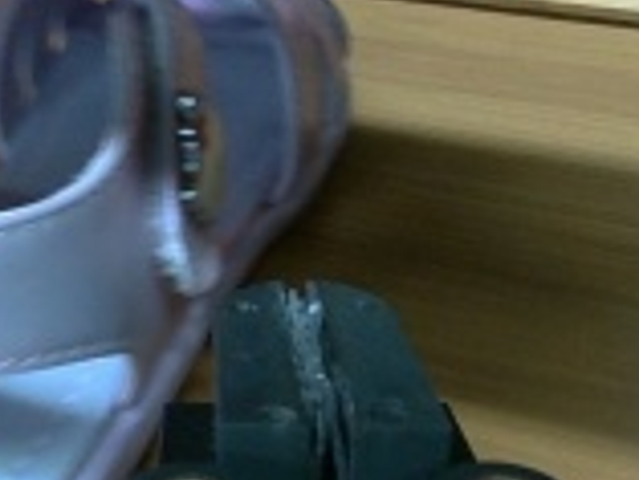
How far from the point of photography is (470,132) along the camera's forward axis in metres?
0.207

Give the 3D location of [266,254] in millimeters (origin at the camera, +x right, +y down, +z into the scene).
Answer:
(-11, 3, 176)

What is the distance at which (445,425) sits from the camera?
0.076 m

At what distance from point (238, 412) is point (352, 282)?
92mm

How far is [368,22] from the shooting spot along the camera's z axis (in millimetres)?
248

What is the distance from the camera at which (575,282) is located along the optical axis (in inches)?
6.63

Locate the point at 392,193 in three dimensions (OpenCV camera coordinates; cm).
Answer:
(1.5, -1.0, 19.0)

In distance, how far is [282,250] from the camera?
0.177 m

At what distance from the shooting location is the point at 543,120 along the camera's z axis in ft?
0.689

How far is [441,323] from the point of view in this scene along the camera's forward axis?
0.526 ft

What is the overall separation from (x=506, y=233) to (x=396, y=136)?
0.040m

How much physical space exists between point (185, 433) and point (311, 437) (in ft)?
0.043

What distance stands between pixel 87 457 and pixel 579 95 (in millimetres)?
152

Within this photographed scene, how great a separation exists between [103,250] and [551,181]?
4.69 inches

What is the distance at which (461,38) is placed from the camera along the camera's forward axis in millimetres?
240

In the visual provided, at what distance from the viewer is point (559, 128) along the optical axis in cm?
20.7

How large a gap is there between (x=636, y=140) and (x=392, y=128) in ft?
0.172

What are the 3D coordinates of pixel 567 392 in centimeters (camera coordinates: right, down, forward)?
(4.0, 2.5, 14.8)
